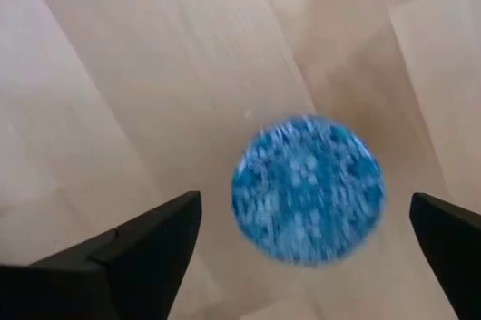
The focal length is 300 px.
What does the blue patterned cup measure across? Reply in plain English.
It measures about 0.061 metres.
From the camera, how far is the blue patterned cup? Reply in plain English.
0.115 metres or so.
